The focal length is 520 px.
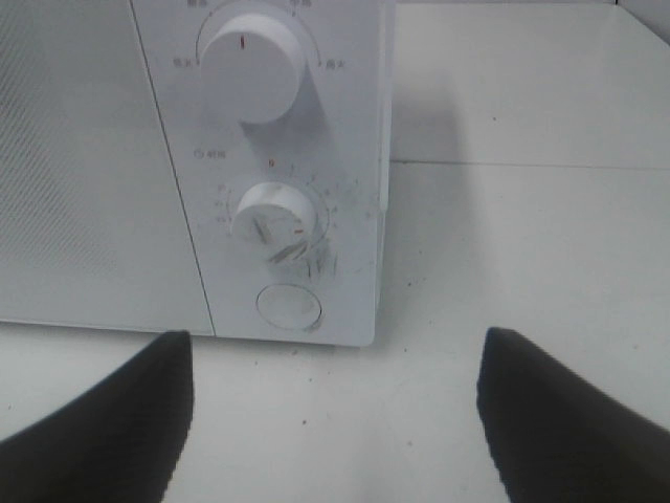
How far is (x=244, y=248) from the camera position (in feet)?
0.80

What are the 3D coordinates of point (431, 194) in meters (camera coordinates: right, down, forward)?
(0.089, -0.033, 0.478)

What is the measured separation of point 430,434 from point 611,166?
1.178 feet

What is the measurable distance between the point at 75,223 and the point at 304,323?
131 mm

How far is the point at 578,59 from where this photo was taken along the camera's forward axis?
75.9 centimetres

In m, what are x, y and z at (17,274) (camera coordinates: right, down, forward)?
(-0.181, 0.025, 0.301)

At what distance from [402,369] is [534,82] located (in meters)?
0.52

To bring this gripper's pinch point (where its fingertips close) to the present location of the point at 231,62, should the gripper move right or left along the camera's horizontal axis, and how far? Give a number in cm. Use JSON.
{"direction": "left", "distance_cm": 3.8}

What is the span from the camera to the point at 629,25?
34.81 inches

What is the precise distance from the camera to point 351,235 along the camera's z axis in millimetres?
254

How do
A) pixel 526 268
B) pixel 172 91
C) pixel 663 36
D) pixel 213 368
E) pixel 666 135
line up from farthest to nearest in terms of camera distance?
pixel 663 36
pixel 666 135
pixel 526 268
pixel 213 368
pixel 172 91

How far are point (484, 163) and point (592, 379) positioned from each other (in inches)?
10.47

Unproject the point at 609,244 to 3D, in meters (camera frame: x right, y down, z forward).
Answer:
(0.213, 0.011, 0.408)

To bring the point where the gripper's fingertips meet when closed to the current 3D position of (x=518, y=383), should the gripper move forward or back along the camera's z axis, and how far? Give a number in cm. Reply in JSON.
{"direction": "back", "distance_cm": 2.1}

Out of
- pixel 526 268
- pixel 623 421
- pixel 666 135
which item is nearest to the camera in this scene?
pixel 623 421

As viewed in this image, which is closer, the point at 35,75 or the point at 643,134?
the point at 35,75

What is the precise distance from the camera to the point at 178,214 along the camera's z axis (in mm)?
259

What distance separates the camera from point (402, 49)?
82.4cm

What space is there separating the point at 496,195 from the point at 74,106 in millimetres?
356

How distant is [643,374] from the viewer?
1.002ft

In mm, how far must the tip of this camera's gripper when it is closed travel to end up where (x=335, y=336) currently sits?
180

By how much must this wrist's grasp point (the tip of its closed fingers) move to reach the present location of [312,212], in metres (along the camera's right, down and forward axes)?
(-0.011, -0.040, 0.125)

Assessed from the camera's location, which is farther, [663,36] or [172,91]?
[663,36]

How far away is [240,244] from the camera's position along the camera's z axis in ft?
0.80

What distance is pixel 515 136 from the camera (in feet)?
1.86

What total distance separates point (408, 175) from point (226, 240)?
28.0cm

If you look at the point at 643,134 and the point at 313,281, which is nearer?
the point at 313,281
